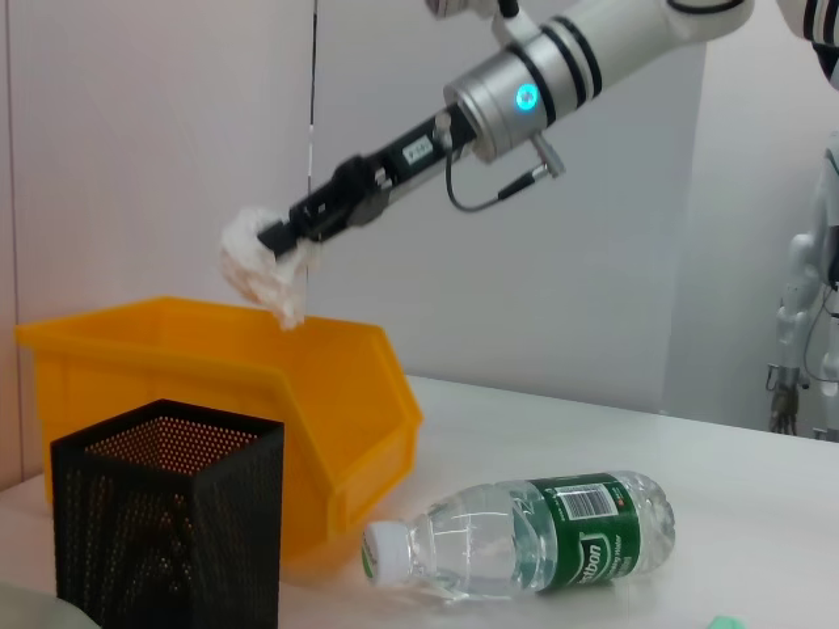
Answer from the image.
how wide the bottle @ (500, 540) is? Report lengths in centimetres.
5.7
how long the bottle @ (500, 540) is? Report lengths in centimetres.
18.2
Tell me: the bottle @ (500, 540) or the pen holder @ (167, 490), which is nearer the camera?
pen holder
